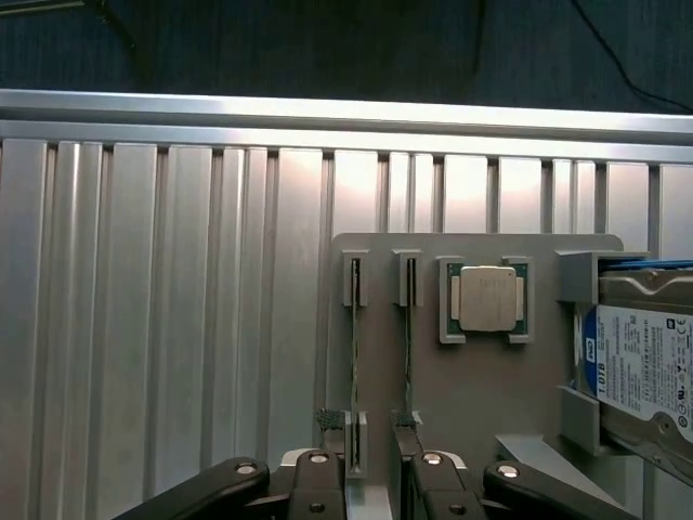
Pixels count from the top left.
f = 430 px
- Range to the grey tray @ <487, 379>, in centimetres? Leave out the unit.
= 29.6
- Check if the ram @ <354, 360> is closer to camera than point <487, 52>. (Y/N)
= Y
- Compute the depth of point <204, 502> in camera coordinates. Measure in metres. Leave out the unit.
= 0.088
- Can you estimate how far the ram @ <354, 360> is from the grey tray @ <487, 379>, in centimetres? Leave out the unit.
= 9.4
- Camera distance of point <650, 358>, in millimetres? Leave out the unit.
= 220
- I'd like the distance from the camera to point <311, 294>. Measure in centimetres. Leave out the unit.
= 30.3
